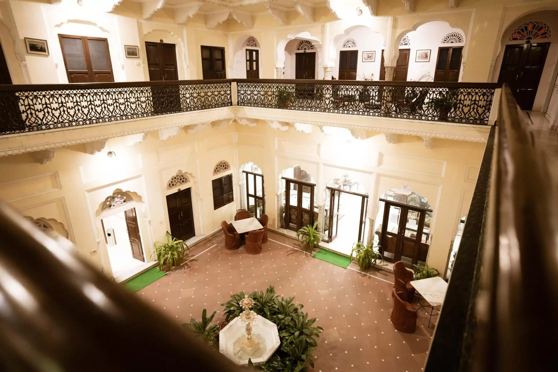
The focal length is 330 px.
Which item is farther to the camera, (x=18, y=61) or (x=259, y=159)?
(x=259, y=159)

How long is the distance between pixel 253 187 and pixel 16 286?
12120mm

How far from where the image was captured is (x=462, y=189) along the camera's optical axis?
27.0 feet

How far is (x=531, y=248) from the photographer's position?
376 mm

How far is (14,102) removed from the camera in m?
6.11

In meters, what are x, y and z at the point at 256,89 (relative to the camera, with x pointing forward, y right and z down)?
(10.34, -0.70, -3.03)

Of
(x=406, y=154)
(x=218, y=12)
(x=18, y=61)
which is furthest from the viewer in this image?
(x=218, y=12)

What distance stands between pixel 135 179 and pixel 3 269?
9.44 meters

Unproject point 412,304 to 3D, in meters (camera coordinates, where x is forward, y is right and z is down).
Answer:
(8.27, 3.34, 2.95)

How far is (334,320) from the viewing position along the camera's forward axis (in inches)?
304

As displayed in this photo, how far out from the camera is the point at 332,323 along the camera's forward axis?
7625 mm

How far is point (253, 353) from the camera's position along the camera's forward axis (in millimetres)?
6273

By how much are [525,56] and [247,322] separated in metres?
10.8

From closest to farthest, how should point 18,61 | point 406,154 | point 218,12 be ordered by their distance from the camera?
1. point 18,61
2. point 406,154
3. point 218,12

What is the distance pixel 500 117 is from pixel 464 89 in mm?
6095

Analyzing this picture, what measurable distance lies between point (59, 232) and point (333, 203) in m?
7.55

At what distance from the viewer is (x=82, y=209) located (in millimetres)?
7980

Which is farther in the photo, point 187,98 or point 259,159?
point 259,159

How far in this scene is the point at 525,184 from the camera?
0.63 metres

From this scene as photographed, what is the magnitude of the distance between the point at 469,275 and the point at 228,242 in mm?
10205

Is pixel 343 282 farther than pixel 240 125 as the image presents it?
No

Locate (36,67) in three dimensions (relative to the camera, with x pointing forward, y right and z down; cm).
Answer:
(739, -540, -263)

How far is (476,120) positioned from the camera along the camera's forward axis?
7246mm
